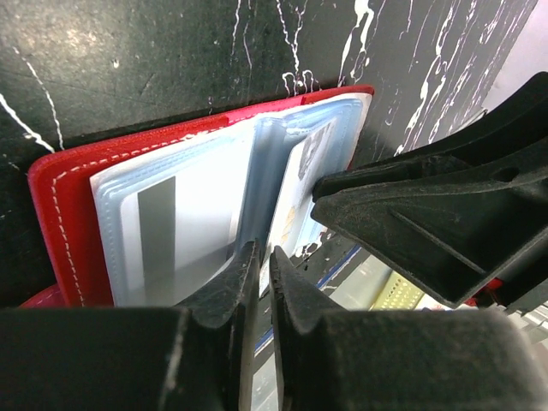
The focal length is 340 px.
Ranking the spot at pixel (424, 253) and the spot at pixel (104, 91) by distance from the camera, which comes out farther? Answer: the spot at pixel (424, 253)
Estimate the real-world distance between the spot at pixel (467, 100) and the spot at pixel (189, 29). (in centimeters) Answer: ~47.1 cm
Compare the spot at pixel (268, 56) with the spot at pixel (138, 43): which one is closer to the camera? Answer: the spot at pixel (138, 43)
Is it the spot at pixel (189, 29) or the spot at pixel (467, 100) that's closer to the camera? Answer: the spot at pixel (189, 29)
i need the depth for the spot at pixel (229, 71)
(in centimeters) Answer: ~10.5 cm
